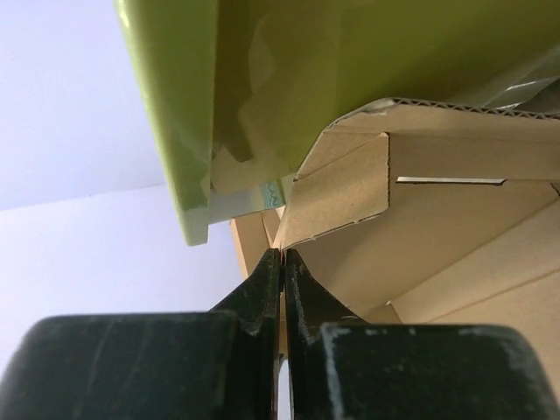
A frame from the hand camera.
Determine how far the end effector tips are from the cardboard seen at x=421, y=214.
approx. 7.2 cm

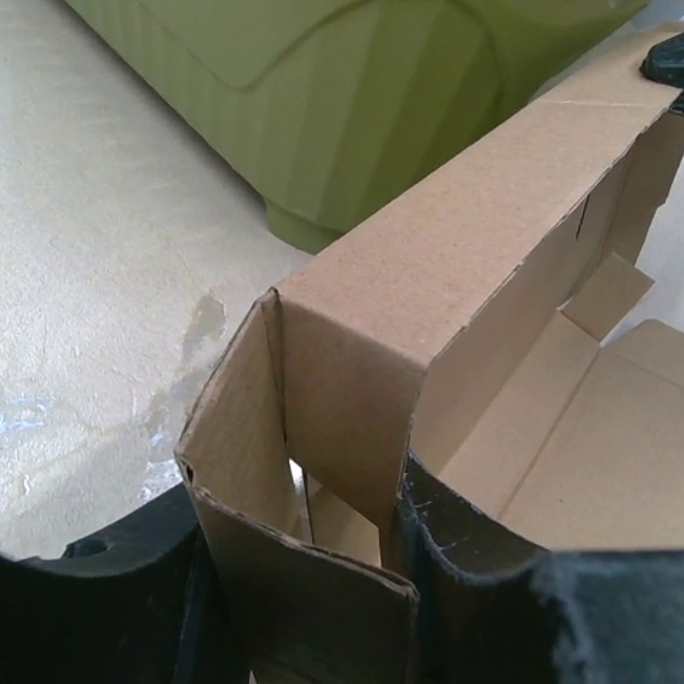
Determine how far the end effector tips are from the olive-green plastic bin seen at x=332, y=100.
approx. 11.8 cm

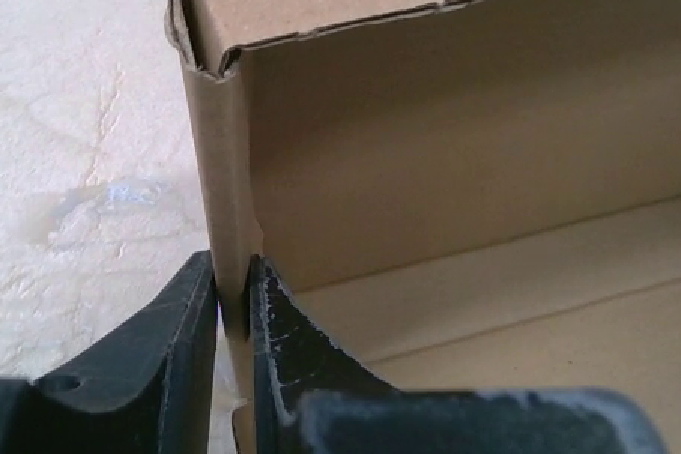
Determine how far the end effector tips are from the box seen at x=463, y=101.
approx. 7.0 cm

